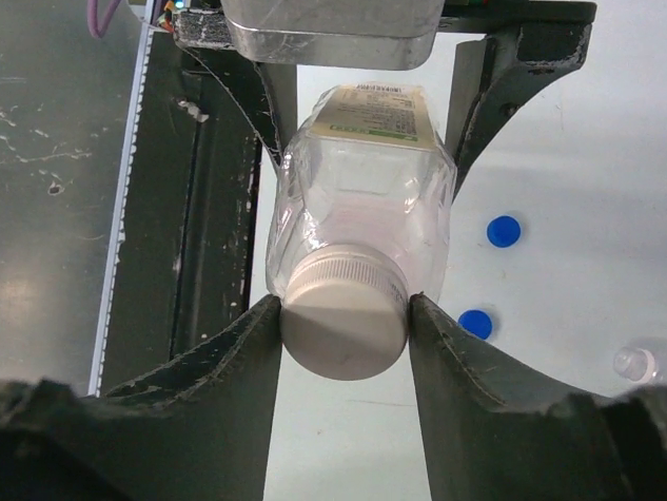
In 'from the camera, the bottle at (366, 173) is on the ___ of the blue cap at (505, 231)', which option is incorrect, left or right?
right
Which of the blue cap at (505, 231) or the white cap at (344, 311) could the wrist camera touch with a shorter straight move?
the white cap
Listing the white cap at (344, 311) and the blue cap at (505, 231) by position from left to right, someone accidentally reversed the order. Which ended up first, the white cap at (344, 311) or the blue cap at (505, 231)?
the blue cap
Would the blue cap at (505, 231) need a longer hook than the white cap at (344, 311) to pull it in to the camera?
yes
